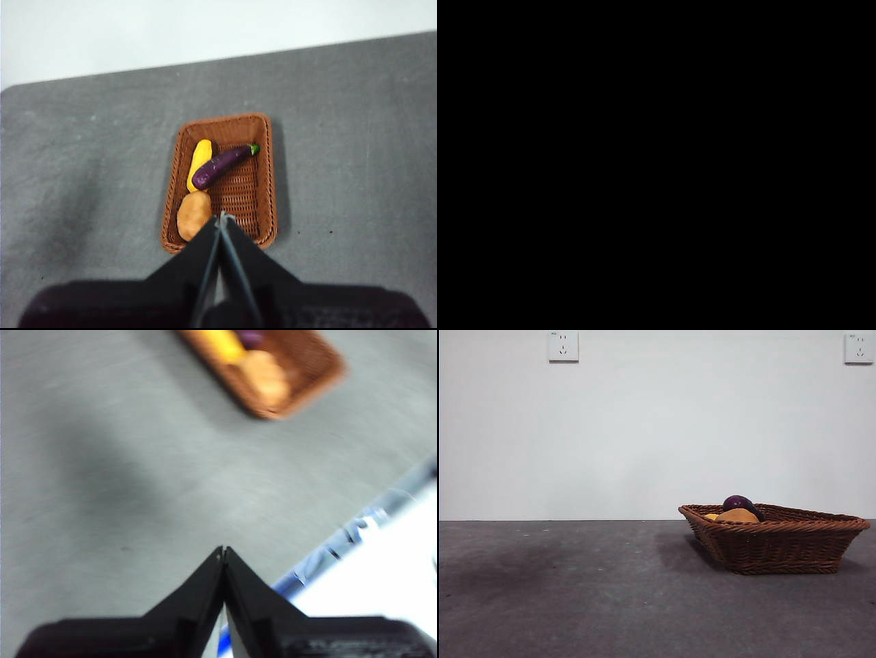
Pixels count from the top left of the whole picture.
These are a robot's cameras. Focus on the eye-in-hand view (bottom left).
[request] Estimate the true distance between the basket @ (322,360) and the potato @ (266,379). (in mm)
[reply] Roughly 131 mm in a straight line.
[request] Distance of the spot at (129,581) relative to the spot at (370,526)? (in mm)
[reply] Approximately 368 mm.
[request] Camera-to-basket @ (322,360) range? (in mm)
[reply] It's about 532 mm away.
